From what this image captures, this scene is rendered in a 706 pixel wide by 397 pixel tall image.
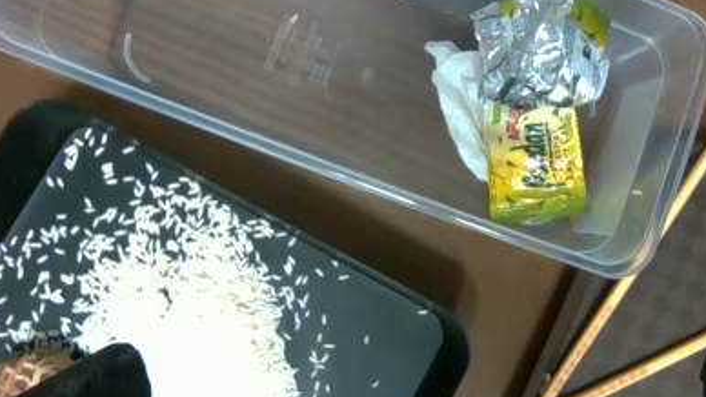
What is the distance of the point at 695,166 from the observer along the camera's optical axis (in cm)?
33.2

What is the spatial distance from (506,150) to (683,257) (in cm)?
13.4

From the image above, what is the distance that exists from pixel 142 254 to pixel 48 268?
52mm

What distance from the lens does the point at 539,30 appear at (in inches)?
10.10

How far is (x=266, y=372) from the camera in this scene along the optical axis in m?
0.354

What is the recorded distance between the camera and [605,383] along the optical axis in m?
0.342

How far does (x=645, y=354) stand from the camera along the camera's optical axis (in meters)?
0.343

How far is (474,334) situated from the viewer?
35.2 cm

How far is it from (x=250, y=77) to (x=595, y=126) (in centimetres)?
21.2

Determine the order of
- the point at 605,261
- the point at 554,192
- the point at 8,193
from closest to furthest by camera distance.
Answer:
1. the point at 605,261
2. the point at 554,192
3. the point at 8,193

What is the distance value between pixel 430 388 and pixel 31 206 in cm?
25.1

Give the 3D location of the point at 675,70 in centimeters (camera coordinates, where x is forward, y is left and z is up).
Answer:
(27.4, -16.1, 6.4)

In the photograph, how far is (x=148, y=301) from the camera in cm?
35.7

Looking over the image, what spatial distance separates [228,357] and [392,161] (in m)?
0.147

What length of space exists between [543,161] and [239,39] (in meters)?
0.193

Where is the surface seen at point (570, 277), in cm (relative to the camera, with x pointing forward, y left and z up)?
(35.0, -13.3, -4.8)

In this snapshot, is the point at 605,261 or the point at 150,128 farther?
the point at 150,128

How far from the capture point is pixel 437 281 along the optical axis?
355 millimetres

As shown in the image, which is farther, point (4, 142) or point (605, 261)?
point (4, 142)

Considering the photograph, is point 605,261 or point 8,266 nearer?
point 605,261

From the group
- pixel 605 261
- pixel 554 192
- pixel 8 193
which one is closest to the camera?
pixel 605 261

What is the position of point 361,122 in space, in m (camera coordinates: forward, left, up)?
(0.357, -0.006, 0.046)

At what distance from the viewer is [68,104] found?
1.165 feet
